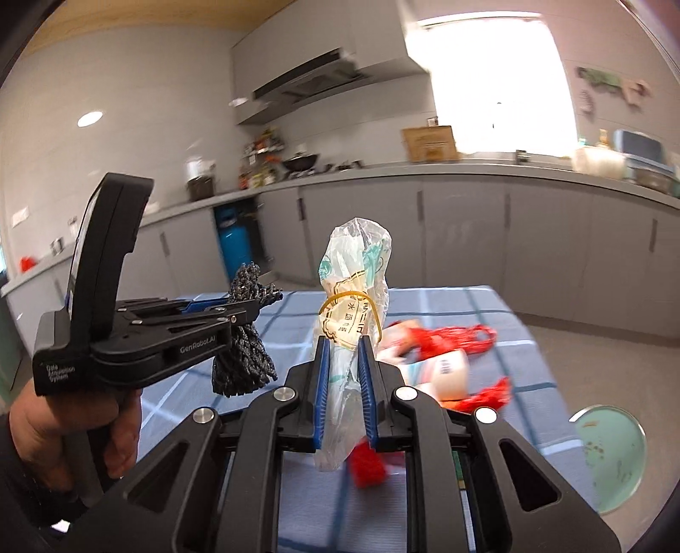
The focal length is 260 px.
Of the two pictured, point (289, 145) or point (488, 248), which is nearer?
point (488, 248)

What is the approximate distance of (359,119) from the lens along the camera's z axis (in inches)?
69.70

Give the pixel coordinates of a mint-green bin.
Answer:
(610, 455)

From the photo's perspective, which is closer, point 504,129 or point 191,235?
point 504,129

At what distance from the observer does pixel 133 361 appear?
8.9cm

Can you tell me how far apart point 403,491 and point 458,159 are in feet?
5.58

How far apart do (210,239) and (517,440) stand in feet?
6.17

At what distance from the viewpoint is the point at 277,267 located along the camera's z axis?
212.1 centimetres

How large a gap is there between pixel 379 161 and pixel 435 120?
558mm

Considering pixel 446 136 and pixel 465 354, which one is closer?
pixel 465 354

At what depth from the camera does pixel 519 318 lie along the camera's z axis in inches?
43.90

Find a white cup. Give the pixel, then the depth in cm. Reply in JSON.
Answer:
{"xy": [446, 370], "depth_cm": 28.3}

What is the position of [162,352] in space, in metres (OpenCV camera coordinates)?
(-0.090, 0.037, 0.106)

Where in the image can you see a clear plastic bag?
(353, 306)

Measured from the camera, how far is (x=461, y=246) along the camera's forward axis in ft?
3.90

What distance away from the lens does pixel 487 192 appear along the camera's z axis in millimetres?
1005

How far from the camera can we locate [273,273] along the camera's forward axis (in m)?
2.17

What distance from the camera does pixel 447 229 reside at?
1.20 m

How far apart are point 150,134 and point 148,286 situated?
4.068 ft

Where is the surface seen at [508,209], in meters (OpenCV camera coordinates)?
(0.751, -0.310, 0.971)
